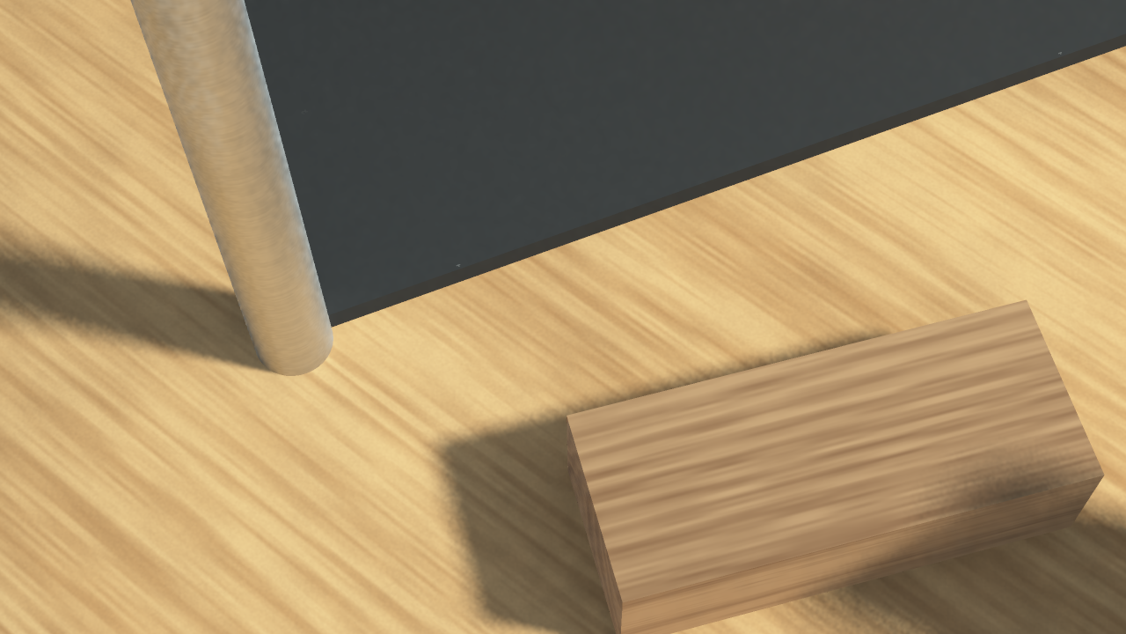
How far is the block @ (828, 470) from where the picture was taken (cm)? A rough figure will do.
35
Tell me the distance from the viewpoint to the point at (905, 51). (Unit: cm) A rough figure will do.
42
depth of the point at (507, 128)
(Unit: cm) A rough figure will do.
41
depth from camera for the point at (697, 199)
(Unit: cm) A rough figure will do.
41
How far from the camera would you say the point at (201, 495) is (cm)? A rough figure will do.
38
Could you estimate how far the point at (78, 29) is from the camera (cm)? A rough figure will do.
43
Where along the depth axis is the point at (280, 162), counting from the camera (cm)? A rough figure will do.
32
